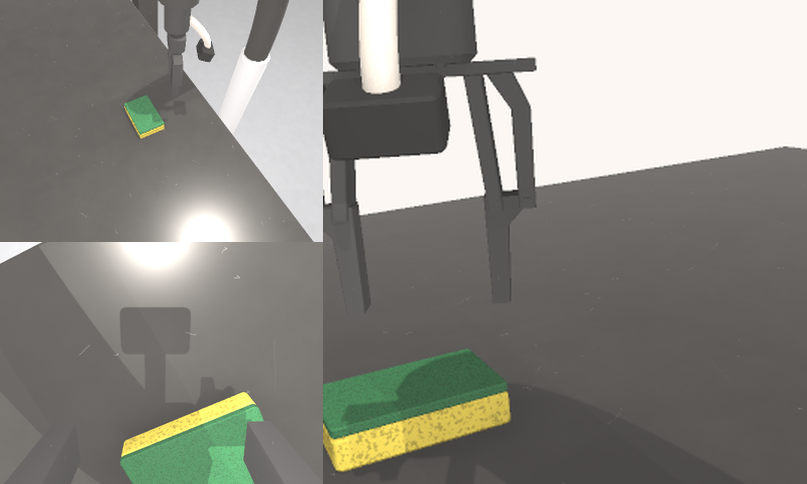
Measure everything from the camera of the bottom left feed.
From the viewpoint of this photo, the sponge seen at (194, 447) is 18 centimetres away.
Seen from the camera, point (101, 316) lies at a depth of 18 centimetres.
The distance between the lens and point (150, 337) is 18 centimetres.
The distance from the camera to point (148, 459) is 18 centimetres.
